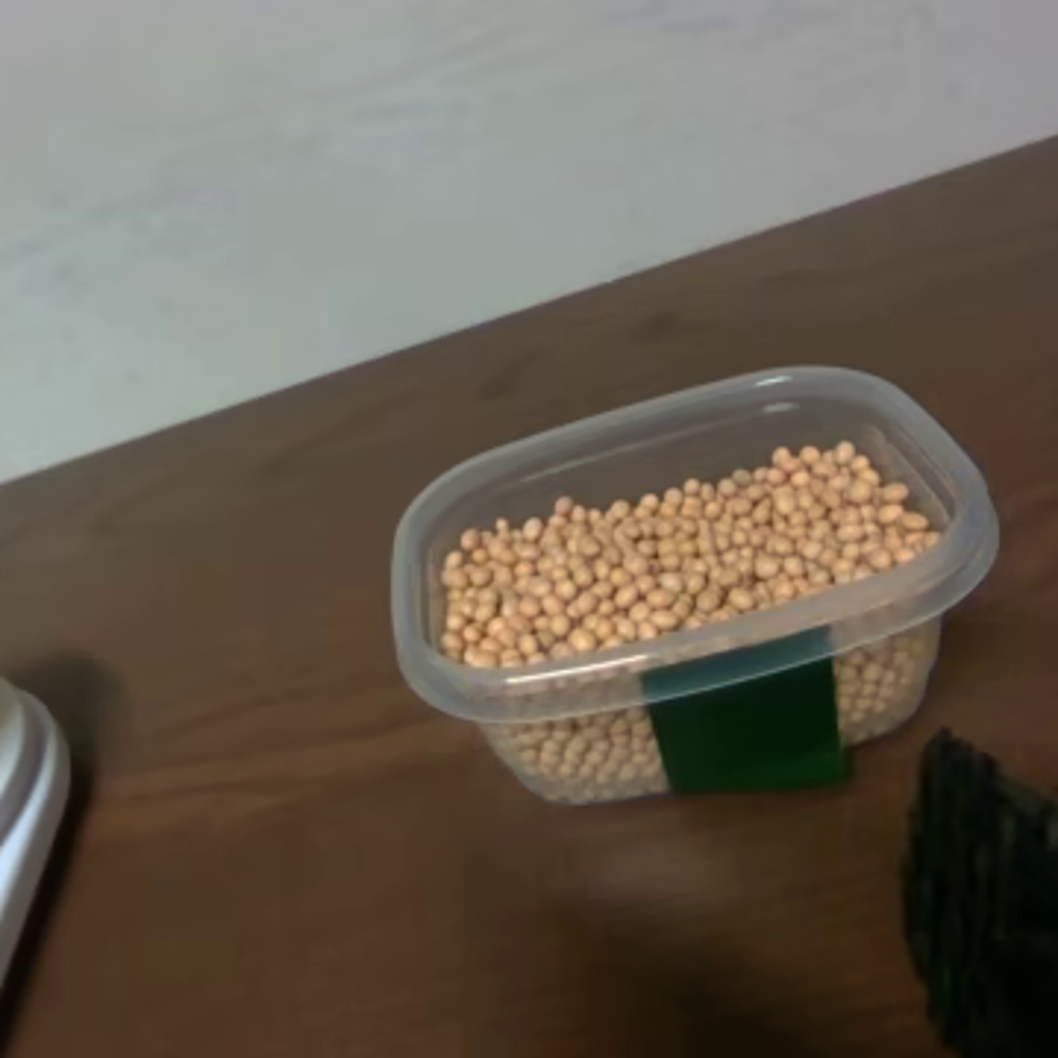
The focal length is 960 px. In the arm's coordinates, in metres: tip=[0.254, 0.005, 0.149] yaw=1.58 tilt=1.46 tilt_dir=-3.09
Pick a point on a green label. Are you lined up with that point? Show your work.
Green label: pixel (747, 733)
Going straight down, the gripper lands: below the image
Offset right in the image ≈ 0.049 m
Offset up in the image ≈ 0.123 m
Image right, in the arm's axes = (cos(yaw), sin(yaw)) = (cos(1.58), sin(1.58)) = (-0.009, 1.000)
Image up, in the arm's axes = (-sin(yaw), cos(yaw)) = (-1.000, -0.009)
Move = offset right × image right + offset up × image up = 0.049 × (-0.009, 1.000) + 0.123 × (-1.000, -0.009) = (-0.123, 0.048) m
Goal = tip + move = (0.254, 0.005) + (-0.123, 0.048) = (0.131, 0.053) m
Length of the move = √((-0.123)² + 0.048²) = 0.132 m
Lined up (within 0.02 m)? 0.132 ≥ 0.02, so no
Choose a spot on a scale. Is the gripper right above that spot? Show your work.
Scale: pixel (7, 794)
Going straight down, the gripper lands: below the image
Offset right in the image ≈ -0.194 m
Offset up in the image ≈ 0.170 m
Image right, in the arm's axes = (cos(yaw), sin(yaw)) = (cos(1.58), sin(1.58)) = (-0.009, 1.000)
Image up, in the arm's axes = (-sin(yaw), cos(yaw)) = (-1.000, -0.009)
Move = offset right × image right + offset up × image up = -0.194 × (-0.009, 1.000) + 0.170 × (-1.000, -0.009) = (-0.168, -0.196) m
Goal = tip + move = (0.254, 0.005) + (-0.168, -0.196) = (0.086, -0.191) m
Length of the move = √((-0.168)² + (-0.196)²) = 0.258 m
Lined up (within 0.02 m)? 0.258 ≥ 0.02, so no
